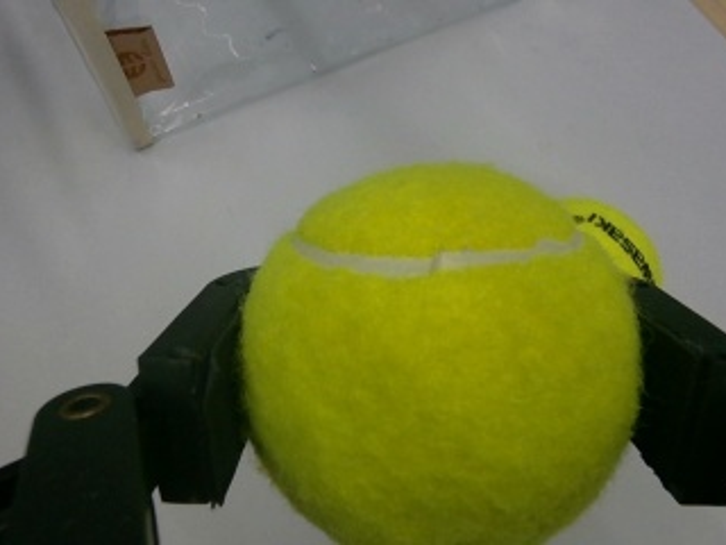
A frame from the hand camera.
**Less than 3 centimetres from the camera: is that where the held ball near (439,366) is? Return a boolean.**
false

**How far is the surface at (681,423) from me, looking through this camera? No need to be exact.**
7 centimetres

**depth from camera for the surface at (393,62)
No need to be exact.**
27 centimetres

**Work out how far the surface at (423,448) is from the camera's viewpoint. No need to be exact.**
6 centimetres

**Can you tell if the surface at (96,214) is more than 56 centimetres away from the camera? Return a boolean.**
false

